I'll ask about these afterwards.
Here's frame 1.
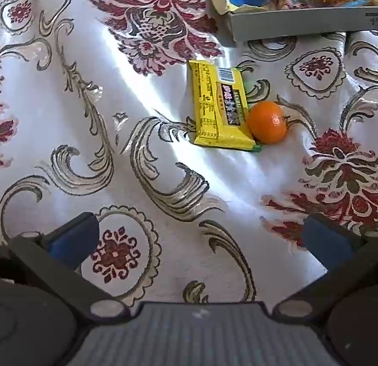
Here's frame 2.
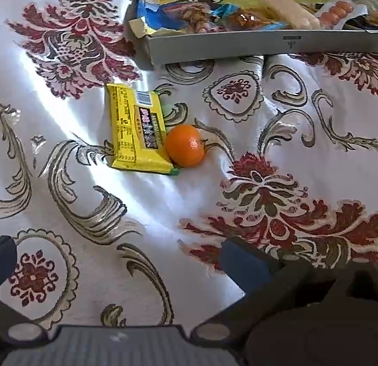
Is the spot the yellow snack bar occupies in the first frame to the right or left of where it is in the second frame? right
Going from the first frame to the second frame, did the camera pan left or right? right
